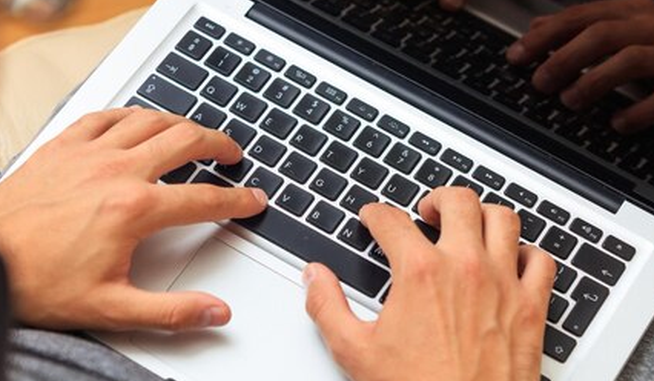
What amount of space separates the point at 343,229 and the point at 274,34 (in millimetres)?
169

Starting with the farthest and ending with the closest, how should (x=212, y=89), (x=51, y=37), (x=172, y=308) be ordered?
(x=51, y=37)
(x=212, y=89)
(x=172, y=308)

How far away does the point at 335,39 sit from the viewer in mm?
837

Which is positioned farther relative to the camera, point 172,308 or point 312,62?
point 312,62

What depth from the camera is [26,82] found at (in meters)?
0.96

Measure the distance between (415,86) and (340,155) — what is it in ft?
0.27

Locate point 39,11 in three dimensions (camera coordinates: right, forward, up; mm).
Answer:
(-107, 438, 66)

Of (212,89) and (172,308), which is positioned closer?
(172,308)

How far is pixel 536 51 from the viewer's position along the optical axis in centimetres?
76

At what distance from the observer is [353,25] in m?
0.83

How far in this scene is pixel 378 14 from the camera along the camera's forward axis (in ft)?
2.68

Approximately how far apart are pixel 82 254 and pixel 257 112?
0.17 m

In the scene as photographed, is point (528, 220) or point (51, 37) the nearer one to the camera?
point (528, 220)

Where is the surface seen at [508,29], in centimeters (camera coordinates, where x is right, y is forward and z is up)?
(12, 77, 11)

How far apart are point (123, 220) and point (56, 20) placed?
259 millimetres

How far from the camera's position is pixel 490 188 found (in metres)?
0.78

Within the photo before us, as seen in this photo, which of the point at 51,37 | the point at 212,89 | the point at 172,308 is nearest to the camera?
the point at 172,308

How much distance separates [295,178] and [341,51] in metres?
0.11

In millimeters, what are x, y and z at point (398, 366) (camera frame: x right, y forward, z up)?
(40, 661, -99)

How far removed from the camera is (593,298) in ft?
2.43

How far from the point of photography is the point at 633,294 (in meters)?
0.74

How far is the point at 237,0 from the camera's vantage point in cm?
85

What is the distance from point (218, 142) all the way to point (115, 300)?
5.1 inches
